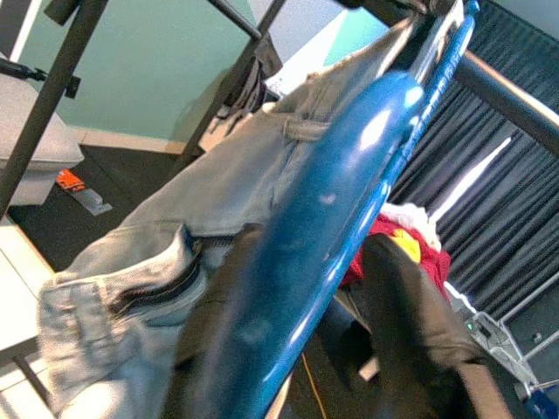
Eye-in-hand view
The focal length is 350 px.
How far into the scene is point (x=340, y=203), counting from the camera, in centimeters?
7.2 cm.

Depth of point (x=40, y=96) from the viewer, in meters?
0.432 m.

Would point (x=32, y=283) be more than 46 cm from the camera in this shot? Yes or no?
Yes.

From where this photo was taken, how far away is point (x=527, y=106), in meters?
0.229 m.

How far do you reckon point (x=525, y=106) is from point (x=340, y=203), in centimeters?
22.5 cm.

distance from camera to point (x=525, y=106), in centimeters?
22.9 cm.

